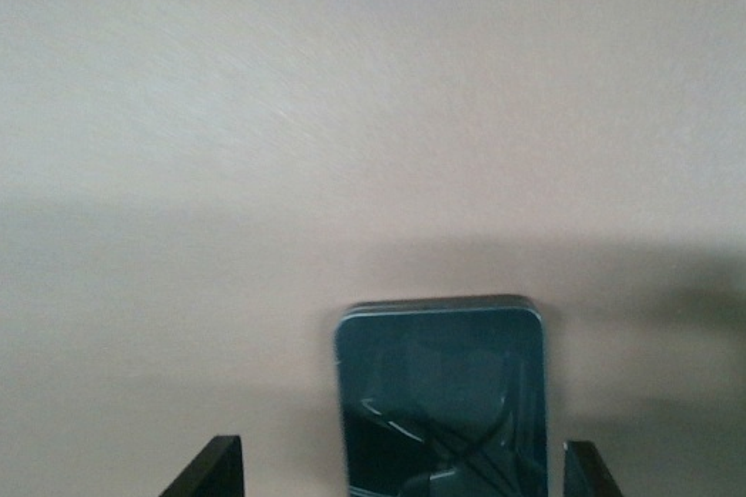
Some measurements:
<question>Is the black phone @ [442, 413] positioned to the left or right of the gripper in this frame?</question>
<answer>Right!</answer>
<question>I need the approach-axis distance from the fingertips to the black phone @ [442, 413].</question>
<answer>About 0.033 m along the axis.</answer>
